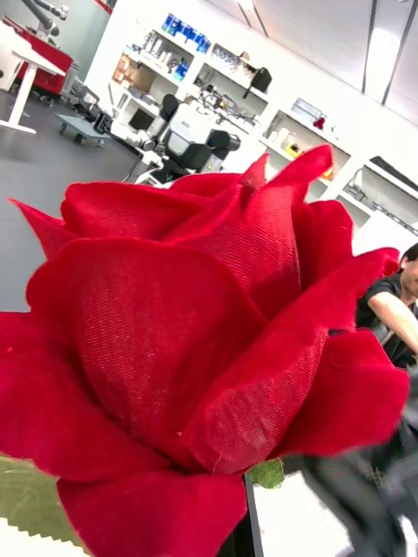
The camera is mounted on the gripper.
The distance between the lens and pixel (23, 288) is one hundred eighty-seven centimetres.
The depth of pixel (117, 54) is five hundred sixty-four centimetres.
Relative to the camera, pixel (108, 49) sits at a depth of five hundred sixty-five centimetres.
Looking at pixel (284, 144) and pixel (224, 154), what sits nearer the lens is pixel (224, 154).
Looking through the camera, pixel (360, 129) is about four hundred ninety-two centimetres away.
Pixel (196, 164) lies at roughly two hundred two centimetres from the camera.
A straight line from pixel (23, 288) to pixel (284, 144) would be four hundred fifty-seven centimetres long.
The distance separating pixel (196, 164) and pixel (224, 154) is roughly seventeen centimetres.
